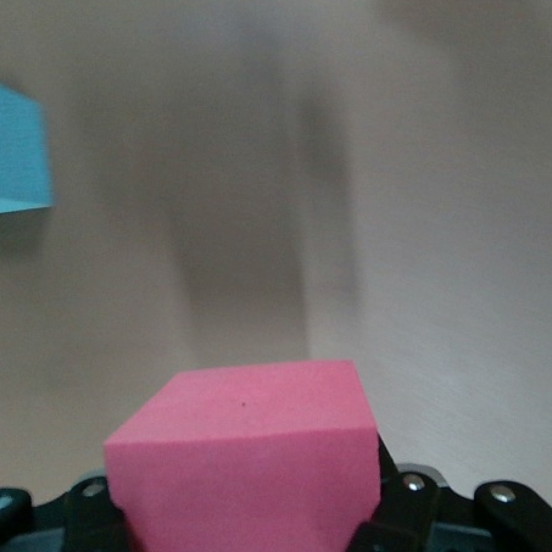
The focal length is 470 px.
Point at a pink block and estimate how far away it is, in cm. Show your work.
Position in the image: (254, 457)
Edge pixels: (105, 456), (377, 456)
Span in the image = 377 − 105 = 272 px
Actual span ≈ 5.9 cm
Distance from the camera = focal length × actual span ÷ span in the image = 470 × 5.9 ÷ 272 = 10.2 cm
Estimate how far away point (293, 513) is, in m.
0.100
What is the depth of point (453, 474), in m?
0.252
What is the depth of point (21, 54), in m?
0.263
